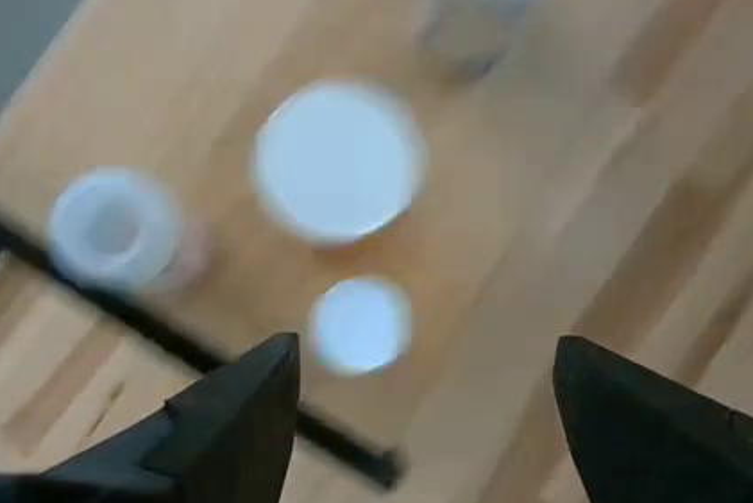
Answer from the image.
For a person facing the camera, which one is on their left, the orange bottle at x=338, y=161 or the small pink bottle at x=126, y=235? The orange bottle.
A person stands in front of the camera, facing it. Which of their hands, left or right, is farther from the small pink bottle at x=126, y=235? Left.
